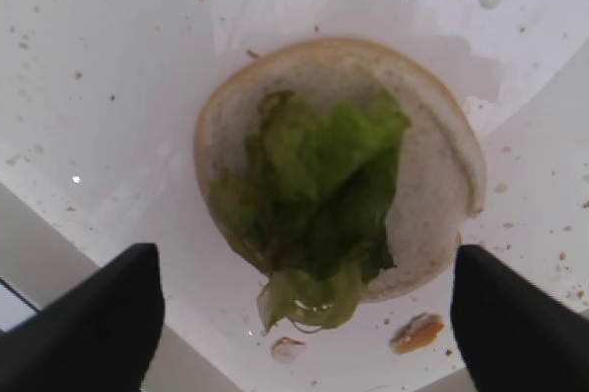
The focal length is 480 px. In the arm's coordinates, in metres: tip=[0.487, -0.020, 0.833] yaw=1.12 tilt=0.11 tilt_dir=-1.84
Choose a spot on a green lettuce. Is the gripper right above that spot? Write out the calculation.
Green lettuce: at (303, 213)
Going straight down, the gripper lands at: (311, 253)
Offset right in the picture ≈ -0.003 m
Offset up in the picture ≈ 0.011 m
Picture right, in the arm's axes = (cos(yaw), sin(yaw)) = (cos(1.12), sin(1.12)) = (0.436, 0.900)
Picture up, in the arm's axes = (-sin(yaw), cos(yaw)) = (-0.900, 0.436)
Move = offset right · picture right + offset up · picture up = -0.003 · (0.436, 0.900) + 0.011 · (-0.900, 0.436) = (-0.011, 0.002) m
New position = tip + move = (0.487, -0.020) + (-0.011, 0.002) = (0.476, -0.018) m
Length of the move = √((-0.011)² + 0.002²) = 0.011 m
Lined up (within 0.02 m)? 0.011 < 0.02, so yes
